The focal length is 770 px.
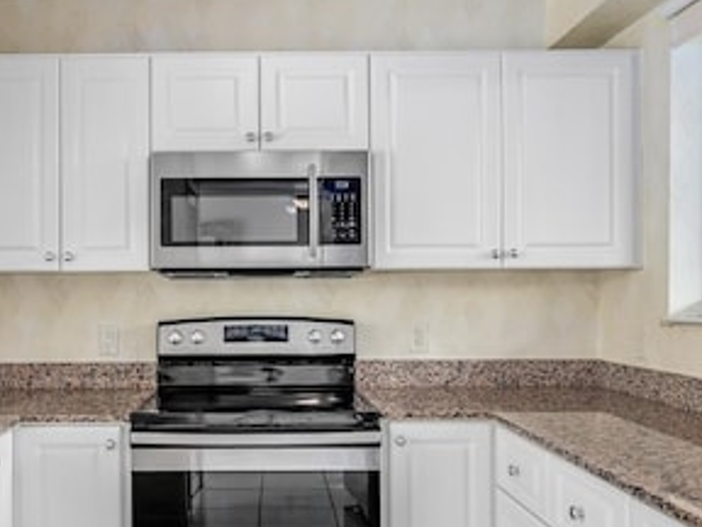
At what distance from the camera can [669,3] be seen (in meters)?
2.71

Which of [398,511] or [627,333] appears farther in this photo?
[627,333]

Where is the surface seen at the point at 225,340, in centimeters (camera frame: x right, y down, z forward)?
(-48, 29, 286)

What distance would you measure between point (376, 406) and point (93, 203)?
3.95 ft

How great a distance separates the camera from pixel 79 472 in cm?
226

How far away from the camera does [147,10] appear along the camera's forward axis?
117 inches

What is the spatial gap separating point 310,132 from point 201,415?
1.07 meters

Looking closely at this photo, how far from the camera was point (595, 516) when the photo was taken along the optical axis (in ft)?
5.78

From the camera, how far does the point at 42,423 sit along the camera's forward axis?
2254mm

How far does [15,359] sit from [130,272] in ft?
2.00

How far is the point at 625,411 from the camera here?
2504 millimetres

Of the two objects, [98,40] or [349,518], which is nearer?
[349,518]

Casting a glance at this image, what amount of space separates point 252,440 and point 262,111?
1.15 meters

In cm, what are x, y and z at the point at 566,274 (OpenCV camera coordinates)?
(82, 5, 315)

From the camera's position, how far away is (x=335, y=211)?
8.70ft

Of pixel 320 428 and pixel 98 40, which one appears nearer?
pixel 320 428

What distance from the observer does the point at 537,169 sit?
2835 mm

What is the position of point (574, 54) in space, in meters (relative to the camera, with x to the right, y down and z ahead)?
(0.75, -0.71, 2.86)

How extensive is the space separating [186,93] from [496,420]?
1.51m

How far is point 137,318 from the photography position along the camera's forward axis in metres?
2.89

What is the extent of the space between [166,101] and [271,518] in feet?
4.79
